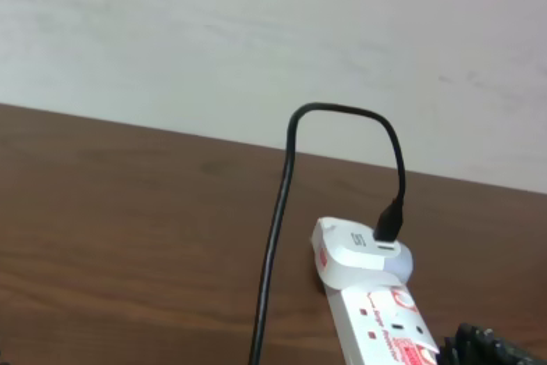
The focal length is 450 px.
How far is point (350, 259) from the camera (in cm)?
33.9
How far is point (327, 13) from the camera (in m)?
0.532
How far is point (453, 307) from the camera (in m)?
0.378
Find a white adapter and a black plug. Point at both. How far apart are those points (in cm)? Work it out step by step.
White adapter: pixel (365, 266), depth ≈ 34.1 cm
Black plug: pixel (390, 222), depth ≈ 35.1 cm
Difference across the image ≈ 4.0 cm
Depth difference = 35.1 - 34.1 = 1.0 cm
Straight-line distance = √(difference across the image² + depth difference²) = √(4.0² + 1.0²) = 4.1 cm
